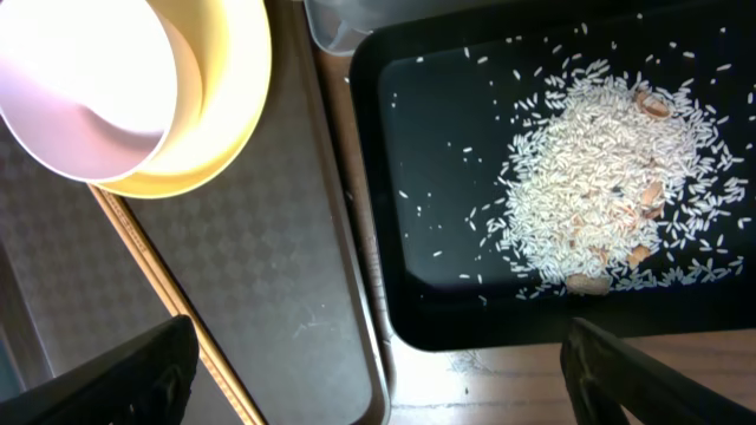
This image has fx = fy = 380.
- sideways move needed to align with the black tray at pixel (444, 111) (metres)? Roughly is fine. Answer in a sentence.
- It comes to 0.04 meters right.
- Which way is the yellow plate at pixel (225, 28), left or right of the gripper jaws? Tell me briefly.
- Hmm, left.
- In the gripper's camera frame: up or down to point at the yellow plate? Answer in a sentence.
- Go up to aim at the yellow plate.
- How much more must the gripper move forward for its fingers to be level with the yellow plate (metres)? Roughly is fine. Tell me briefly.
- Estimated 0.20 meters.
